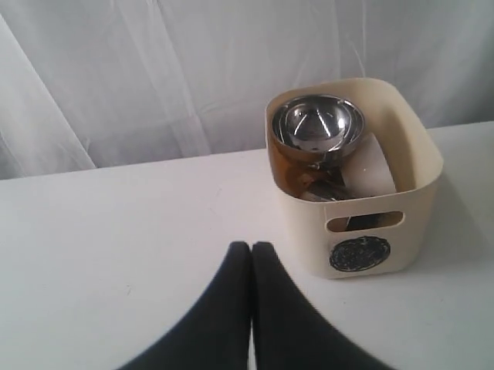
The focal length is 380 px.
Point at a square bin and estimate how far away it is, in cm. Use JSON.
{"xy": [384, 248], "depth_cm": 41.8}
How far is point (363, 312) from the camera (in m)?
0.426
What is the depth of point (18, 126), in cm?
78.9
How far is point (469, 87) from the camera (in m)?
0.663
